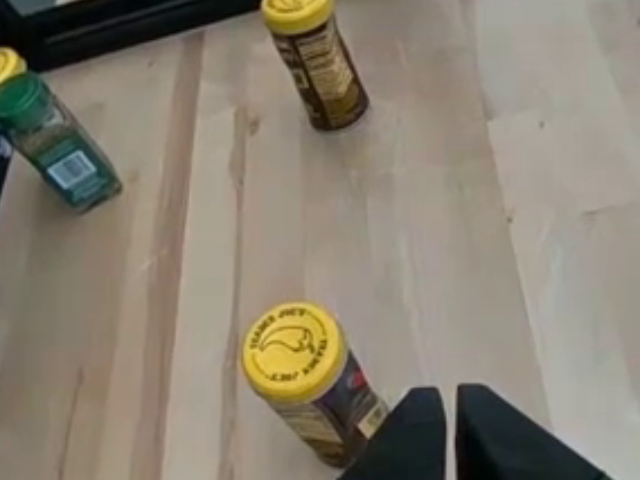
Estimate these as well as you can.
Q1. Distance of the spot at pixel (501, 215) relative to the spot at pixel (472, 445) in mm? Answer in JSON.
A1. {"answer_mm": 405}

Q2. Distance of the spot at pixel (165, 400) relative to the spot at pixel (163, 237) in mm? Answer in JSON.
A2. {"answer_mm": 139}

Q3. Distance of the spot at pixel (424, 89) relative to the spot at pixel (571, 111) in mm? Answer in JSON.
A3. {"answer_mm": 116}

